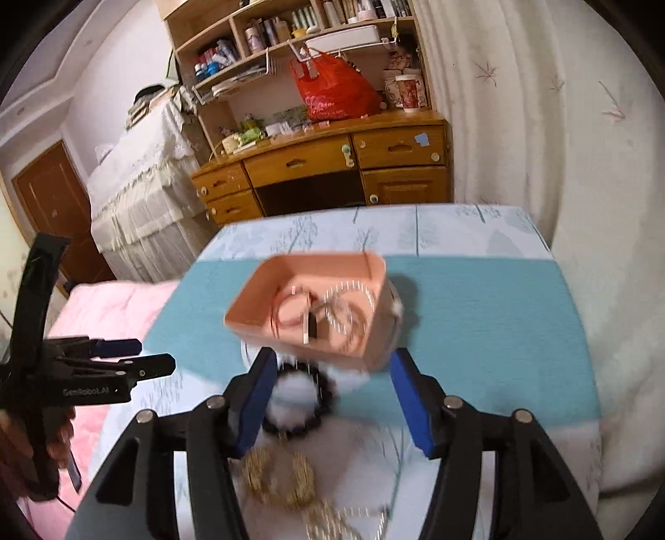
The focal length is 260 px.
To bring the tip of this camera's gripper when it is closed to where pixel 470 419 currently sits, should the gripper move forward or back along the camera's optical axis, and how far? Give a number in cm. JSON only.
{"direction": "back", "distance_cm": 6.4}

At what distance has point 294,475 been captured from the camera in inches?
7.08

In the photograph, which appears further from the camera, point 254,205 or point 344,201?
point 344,201

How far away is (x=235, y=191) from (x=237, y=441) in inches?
48.09

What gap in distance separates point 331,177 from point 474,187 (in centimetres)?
72.7

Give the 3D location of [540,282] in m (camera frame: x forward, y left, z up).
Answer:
(0.246, -0.264, 0.005)

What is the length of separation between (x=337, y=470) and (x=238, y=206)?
3.972 ft

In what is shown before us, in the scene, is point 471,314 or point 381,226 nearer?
point 471,314

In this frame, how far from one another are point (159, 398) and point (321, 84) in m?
1.100

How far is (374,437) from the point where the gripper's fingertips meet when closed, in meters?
0.119

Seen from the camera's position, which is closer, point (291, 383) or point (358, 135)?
point (291, 383)

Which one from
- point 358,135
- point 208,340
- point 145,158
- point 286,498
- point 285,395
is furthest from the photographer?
point 145,158

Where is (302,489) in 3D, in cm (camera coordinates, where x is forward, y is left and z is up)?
(16.5, 2.6, -17.3)

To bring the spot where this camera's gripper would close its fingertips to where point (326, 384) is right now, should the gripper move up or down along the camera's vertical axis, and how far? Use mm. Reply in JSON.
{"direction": "down", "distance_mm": 59}

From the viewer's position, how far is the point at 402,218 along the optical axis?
1.341ft

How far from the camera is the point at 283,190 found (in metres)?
1.233

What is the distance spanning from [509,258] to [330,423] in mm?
304

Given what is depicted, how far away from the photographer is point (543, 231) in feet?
1.088

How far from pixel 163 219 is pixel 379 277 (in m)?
1.361

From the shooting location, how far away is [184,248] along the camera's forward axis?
1.296 meters

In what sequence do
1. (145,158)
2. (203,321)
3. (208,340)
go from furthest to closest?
(145,158) → (203,321) → (208,340)

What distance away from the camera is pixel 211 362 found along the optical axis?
29.5cm

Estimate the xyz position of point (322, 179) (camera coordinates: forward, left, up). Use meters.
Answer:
(1.152, 0.055, 0.518)

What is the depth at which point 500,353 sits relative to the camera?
0.209 metres

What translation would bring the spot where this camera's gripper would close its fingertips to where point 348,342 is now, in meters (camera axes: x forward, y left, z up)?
(0.139, -0.014, -0.023)

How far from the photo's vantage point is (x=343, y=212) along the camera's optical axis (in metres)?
0.468

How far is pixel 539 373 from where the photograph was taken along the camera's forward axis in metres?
0.178
